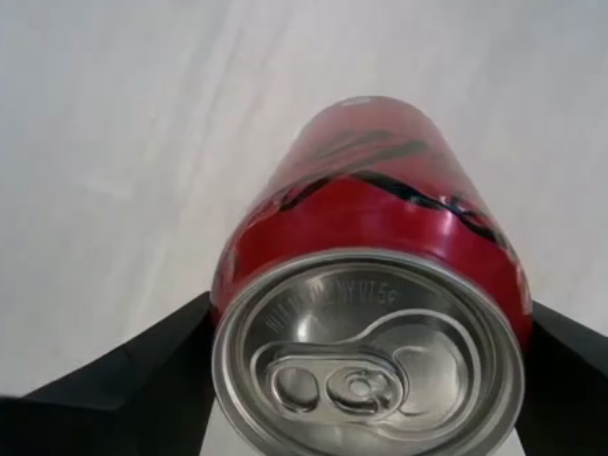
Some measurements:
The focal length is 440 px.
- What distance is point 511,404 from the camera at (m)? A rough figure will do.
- It's roughly 0.08 m from the lens.
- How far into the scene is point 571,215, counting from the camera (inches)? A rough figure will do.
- 10 in or so.
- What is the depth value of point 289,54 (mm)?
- Somewhere near 238 mm.
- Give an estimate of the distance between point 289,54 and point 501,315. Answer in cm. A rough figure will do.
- Around 20 cm, point to point.
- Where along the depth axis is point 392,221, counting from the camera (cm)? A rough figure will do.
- 7 cm from the camera.
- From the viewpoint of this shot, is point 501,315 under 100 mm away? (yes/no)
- yes
